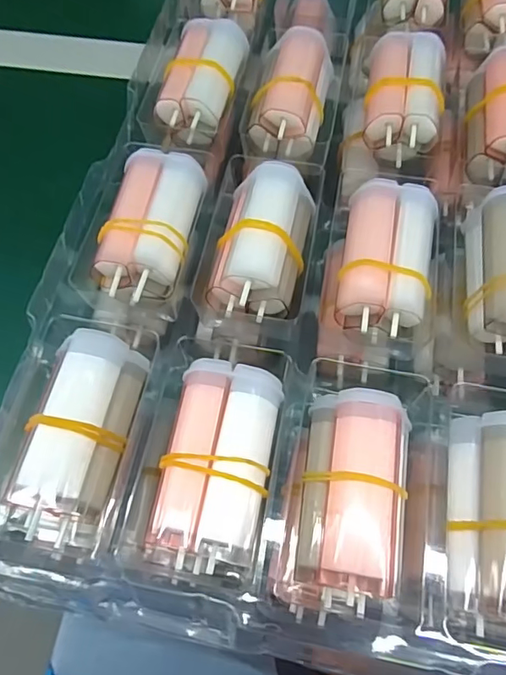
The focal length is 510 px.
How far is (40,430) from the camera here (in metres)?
0.178

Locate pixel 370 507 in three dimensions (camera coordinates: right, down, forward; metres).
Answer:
(0.037, 0.054, 0.162)

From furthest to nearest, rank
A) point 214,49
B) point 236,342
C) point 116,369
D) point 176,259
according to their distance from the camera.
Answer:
point 214,49 > point 236,342 > point 176,259 > point 116,369

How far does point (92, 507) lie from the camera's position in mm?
178

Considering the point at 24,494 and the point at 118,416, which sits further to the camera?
the point at 118,416

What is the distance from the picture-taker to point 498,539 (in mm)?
162

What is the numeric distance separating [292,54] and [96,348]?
18.2 centimetres

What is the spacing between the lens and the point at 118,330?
245 mm

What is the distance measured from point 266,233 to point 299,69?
0.104 meters

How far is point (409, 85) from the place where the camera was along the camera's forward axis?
0.812ft

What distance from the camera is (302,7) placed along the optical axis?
13.34 inches

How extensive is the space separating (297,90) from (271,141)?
1.06 inches

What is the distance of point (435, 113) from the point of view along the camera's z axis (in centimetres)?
24.6

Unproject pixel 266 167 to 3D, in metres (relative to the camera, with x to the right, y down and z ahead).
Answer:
(0.006, -0.076, 0.228)

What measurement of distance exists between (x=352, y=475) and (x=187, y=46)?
231mm

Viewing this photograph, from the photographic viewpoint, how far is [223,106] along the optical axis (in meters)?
0.264

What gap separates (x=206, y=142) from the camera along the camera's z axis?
27.0cm

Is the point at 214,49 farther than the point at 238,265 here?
Yes

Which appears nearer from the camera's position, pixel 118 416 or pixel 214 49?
pixel 118 416

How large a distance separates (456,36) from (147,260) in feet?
0.801

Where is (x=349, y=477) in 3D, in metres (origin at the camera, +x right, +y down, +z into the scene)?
(0.032, 0.046, 0.167)

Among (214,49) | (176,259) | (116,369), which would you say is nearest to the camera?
(116,369)
